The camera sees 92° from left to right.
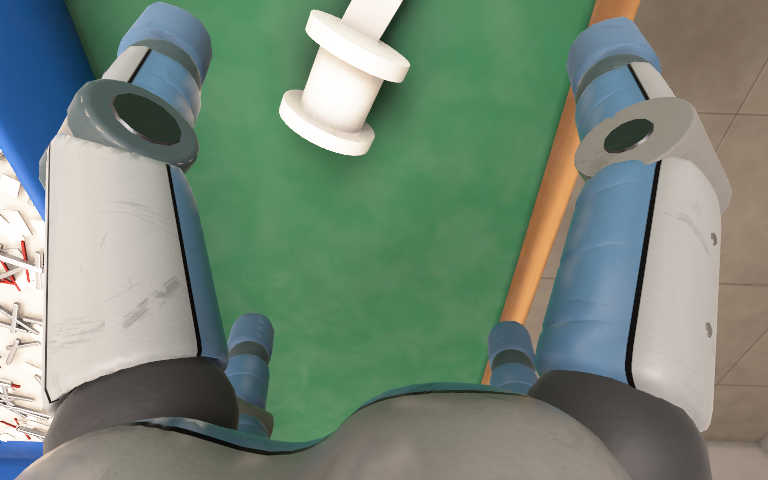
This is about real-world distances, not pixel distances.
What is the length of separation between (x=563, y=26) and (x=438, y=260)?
8.36 inches

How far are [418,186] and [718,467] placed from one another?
8.427ft

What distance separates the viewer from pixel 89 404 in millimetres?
44

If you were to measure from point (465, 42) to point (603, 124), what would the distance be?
20.9 centimetres

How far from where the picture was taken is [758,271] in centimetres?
130.9

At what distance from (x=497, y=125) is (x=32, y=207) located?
0.392 m

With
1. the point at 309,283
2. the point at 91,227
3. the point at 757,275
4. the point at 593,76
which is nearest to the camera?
the point at 91,227

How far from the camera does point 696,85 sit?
95.9 cm

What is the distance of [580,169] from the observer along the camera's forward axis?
76 mm

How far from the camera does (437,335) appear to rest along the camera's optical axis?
1.414ft

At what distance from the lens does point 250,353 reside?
165mm

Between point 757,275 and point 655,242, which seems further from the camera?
point 757,275

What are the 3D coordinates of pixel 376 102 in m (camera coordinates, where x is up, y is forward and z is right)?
(0.104, 0.280, -0.006)

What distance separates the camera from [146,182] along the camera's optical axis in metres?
0.062

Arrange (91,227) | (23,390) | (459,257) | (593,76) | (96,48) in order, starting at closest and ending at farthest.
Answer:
(91,227), (593,76), (96,48), (459,257), (23,390)

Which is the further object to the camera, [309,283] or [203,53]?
[309,283]

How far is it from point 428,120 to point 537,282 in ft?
0.824

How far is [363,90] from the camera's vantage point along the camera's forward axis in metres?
0.227

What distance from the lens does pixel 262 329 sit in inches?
7.17

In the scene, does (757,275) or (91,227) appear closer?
(91,227)

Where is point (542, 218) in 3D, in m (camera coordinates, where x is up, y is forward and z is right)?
(0.022, 0.383, 0.164)

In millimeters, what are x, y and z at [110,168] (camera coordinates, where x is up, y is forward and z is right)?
(12, 61, -45)

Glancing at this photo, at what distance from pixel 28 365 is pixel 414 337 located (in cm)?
45.7
